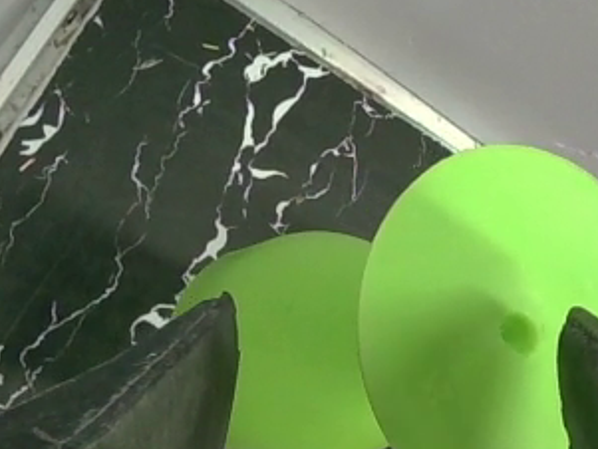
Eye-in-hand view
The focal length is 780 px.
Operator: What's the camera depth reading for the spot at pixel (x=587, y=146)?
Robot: 50.1 cm.
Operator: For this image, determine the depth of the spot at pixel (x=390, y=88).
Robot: 52.0 cm.
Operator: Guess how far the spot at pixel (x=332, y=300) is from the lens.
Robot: 21.7 cm.
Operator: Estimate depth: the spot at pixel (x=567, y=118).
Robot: 48.5 cm.
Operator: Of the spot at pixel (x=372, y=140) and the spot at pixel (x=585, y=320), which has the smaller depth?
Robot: The spot at pixel (x=585, y=320).
